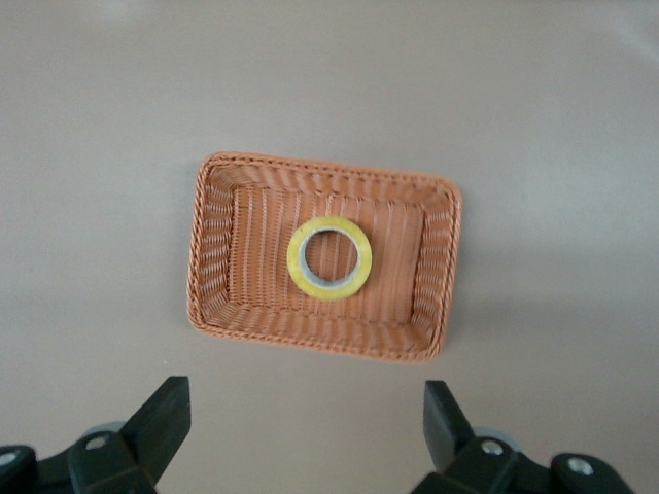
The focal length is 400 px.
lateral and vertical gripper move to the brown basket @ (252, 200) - left: 0.105 meters and up: 0.099 meters
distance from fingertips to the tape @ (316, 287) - 0.367 meters
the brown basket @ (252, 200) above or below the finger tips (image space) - above
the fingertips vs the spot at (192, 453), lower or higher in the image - higher
